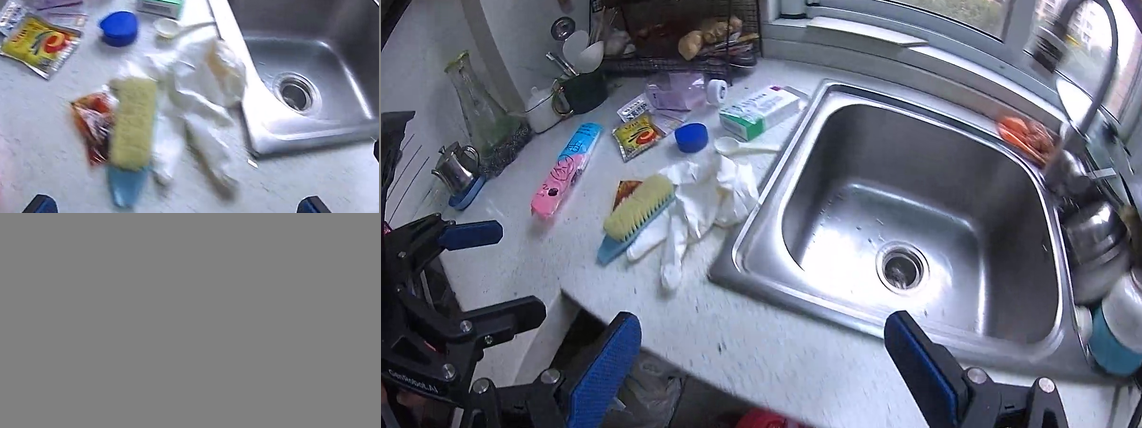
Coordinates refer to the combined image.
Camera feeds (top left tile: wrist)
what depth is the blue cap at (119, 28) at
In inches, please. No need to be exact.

12 inches

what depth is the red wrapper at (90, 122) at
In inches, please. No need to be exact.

10 inches

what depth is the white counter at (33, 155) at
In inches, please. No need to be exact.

10 inches

